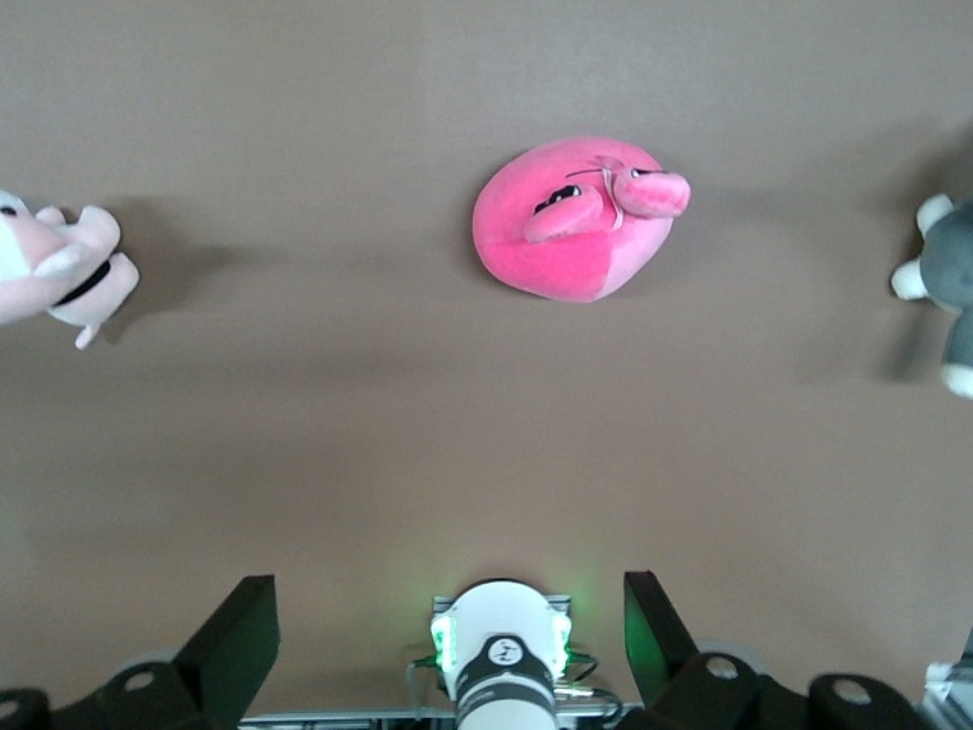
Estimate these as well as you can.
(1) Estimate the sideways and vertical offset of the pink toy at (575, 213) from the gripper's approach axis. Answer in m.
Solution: 0.081 meters to the right; 0.145 meters up
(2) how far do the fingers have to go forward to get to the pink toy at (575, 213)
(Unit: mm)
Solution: 317 millimeters
